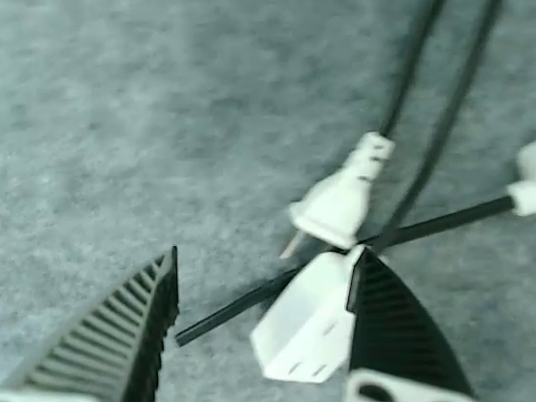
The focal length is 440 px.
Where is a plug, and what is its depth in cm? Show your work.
Pixel: (331, 211)
Endpoints: (311, 188), (366, 210)
Apparent span = sqrt((366 - 311)**2 + (210 - 188)**2) = 59 px
Actual span ~ 2.1 cm
Distance from the camera = focal length * actual span / apparent span = 440 * 2.1 / 59 = 15.7 cm
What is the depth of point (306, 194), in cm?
16.2
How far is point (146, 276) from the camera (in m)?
0.109
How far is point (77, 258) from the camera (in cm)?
16.6
